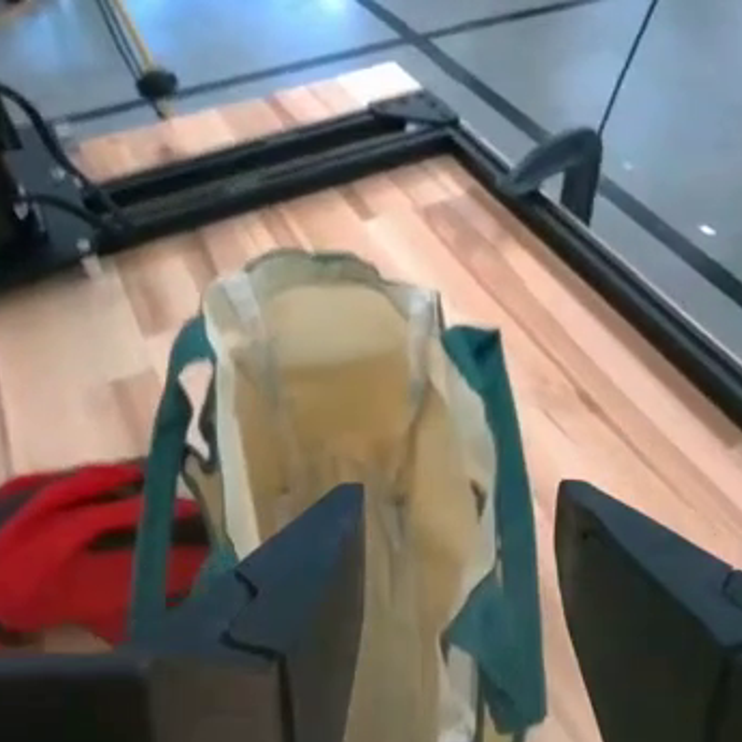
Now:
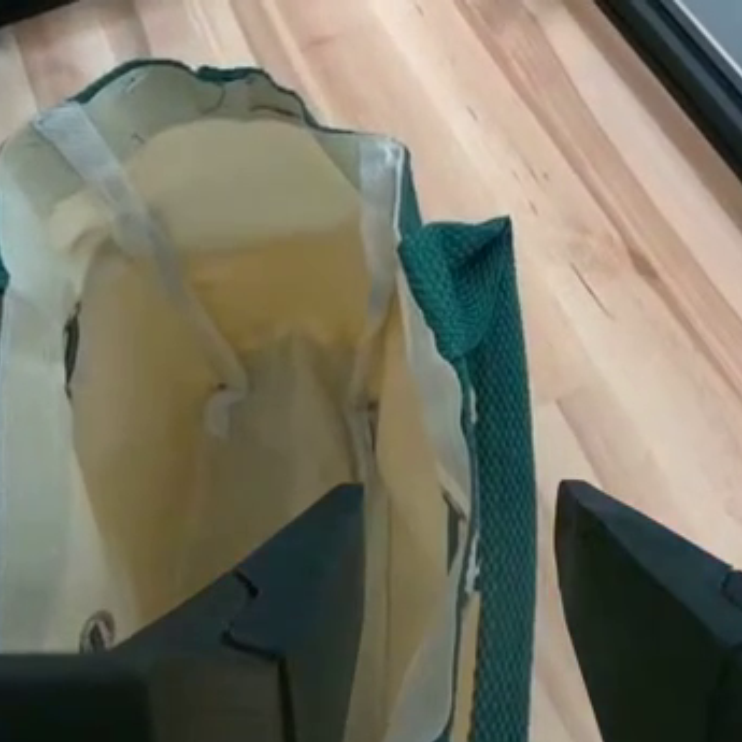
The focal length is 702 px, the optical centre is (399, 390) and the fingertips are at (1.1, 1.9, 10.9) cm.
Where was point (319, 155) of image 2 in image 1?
[382, 301]
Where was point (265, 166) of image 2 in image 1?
[341, 315]
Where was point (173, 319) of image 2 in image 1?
[267, 426]
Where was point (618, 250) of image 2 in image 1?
[571, 395]
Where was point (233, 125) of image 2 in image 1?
[327, 288]
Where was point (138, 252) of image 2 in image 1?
[256, 369]
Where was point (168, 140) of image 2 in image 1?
[290, 297]
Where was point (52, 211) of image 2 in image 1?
[228, 332]
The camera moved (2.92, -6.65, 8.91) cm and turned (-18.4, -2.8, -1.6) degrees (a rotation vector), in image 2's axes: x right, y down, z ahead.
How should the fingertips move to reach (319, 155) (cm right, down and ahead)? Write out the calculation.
Match in image 1: (382, 301)
Lens distortion: small
Corrected for the turn = (382, 301) rotated by (18.4, 2.8, 1.6) degrees = (423, 53)
Parallax in x = 423 - 319 = 104 px
Pixels from centre = 423 - 399 = 24 px
Depth = (focal length * move right - pixels from centre * move ahead) / parallax = (702 * 2.92 - 24 * 8.91) / 104 = (2049.84 - 213.84) / 104 = 1836 / 104 = 17.7 cm
Right of the camera = (x - centre x) * depth / focal length = (319 - 399) * 17.7 / 702 = -2.0 cm
Down from the camera = (y - centre y) * depth / focal length = (155 - 390) * 17.7 / 702 = -5.9 cm
Offset = (right, down, depth) - fingertips = (-2.0, -5.9, 17.7) - (1.1, 1.9, 10.9) = (-3.1, -7.8, 6.8) cm
Between the fingers? no
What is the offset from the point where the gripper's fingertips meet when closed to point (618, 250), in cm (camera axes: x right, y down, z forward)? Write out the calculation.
Match in image 1: (571, 395)
Lens distortion: small
Corrected for the turn = (571, 395) rotated by (18.4, 2.8, 1.6) degrees = (621, 166)
Parallax in y = 166 - 250 = -84 px
Pixels from centre = 166 - 390 = -224 px
Depth = (focal length * move down - pixels from centre * move ahead) / parallax = (702 * (-6.65) - (-224) * 8.91) / (-84) = (-4668.3 - (-1995.84)) / (-84) = -2672.46 / (-84) = 31.8 cm
Right of the camera = (x - centre x) * depth / focal length = (618 - 399) * 31.8 / 702 = 9.9 cm
Down from the camera = (y - centre y) * depth / focal length = (250 - 390) * 31.8 / 702 = -6.3 cm
Offset = (right, down, depth) - fingertips = (9.9, -6.3, 31.8) - (1.1, 1.9, 10.9) = (8.8, -8.2, 20.9) cm
Between the fingers? no
